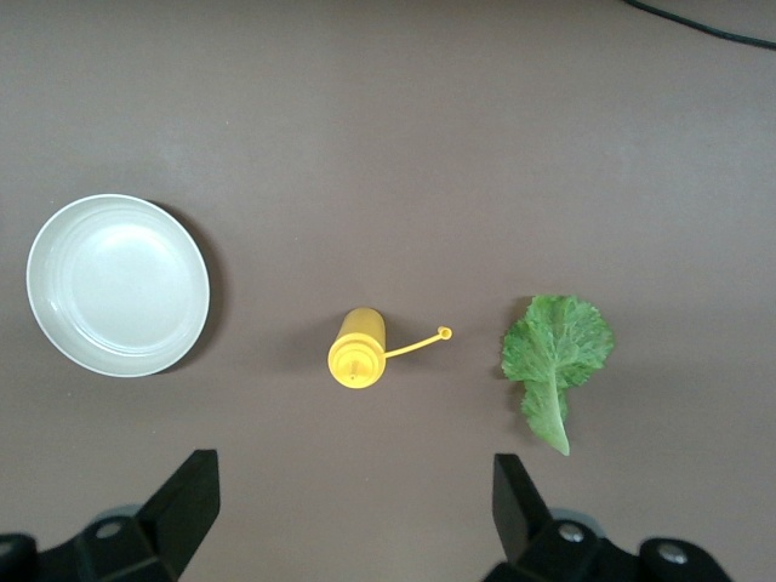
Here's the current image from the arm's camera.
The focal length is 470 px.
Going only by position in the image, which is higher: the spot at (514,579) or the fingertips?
The fingertips.
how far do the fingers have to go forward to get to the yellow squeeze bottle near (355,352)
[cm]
21.5 centimeters.
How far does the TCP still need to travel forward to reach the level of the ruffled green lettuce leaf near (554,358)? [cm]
33.5 centimeters.
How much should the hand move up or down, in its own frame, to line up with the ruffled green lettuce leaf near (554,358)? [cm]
Down 4.9 centimeters.
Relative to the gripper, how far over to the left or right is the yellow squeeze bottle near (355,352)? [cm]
Left 1.6 centimeters.
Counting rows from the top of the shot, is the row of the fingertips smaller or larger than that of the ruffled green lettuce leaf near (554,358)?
Larger.
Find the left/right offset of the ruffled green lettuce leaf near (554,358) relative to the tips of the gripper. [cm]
Right 19.0 centimeters.
